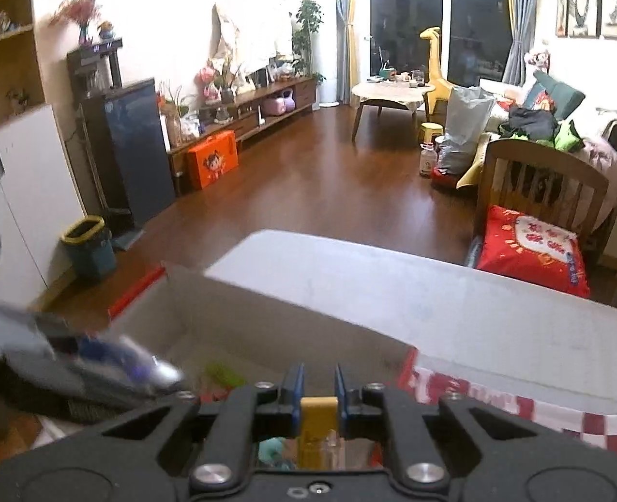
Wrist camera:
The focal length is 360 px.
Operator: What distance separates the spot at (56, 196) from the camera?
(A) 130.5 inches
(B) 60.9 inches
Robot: B
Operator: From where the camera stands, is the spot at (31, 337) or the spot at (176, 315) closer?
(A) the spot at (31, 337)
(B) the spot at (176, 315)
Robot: A
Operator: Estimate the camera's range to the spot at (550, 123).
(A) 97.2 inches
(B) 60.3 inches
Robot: B
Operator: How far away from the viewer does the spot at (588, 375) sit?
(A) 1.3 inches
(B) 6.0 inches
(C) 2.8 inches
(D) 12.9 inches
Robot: D
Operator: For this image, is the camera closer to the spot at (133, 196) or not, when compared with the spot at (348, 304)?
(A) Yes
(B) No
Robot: B
